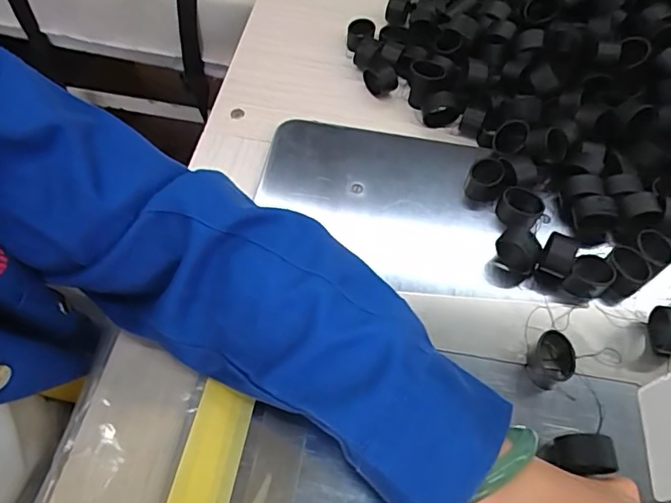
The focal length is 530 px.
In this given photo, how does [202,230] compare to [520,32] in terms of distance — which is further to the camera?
[520,32]

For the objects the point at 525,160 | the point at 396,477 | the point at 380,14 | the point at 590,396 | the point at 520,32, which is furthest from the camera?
the point at 380,14

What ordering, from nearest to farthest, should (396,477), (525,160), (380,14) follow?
(396,477) < (525,160) < (380,14)

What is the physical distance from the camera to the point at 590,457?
0.29 meters

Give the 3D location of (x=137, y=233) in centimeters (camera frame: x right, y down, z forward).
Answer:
(-10.6, -1.0, 28.2)

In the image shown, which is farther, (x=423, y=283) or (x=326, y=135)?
(x=326, y=135)

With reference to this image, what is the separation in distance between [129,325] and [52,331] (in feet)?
0.14

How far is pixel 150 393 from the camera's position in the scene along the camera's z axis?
0.33 m

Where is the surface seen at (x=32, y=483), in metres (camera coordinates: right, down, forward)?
(-0.201, 0.154, 0.348)

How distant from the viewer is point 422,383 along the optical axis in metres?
0.27

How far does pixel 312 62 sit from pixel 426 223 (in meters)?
0.21

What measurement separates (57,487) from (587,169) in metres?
0.42

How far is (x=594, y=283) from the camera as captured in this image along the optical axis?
1.187 ft

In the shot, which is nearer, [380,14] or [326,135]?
[326,135]

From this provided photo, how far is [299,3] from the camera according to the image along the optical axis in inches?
22.14

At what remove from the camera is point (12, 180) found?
248 millimetres

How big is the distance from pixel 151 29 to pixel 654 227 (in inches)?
23.61

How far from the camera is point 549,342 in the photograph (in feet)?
1.12

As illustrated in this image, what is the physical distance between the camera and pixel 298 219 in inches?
11.89

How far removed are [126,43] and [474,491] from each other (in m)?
0.66

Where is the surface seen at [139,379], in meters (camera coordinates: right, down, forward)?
(-0.124, 0.081, 0.331)

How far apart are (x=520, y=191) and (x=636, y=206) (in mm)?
83

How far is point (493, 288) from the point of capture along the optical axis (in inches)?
15.04
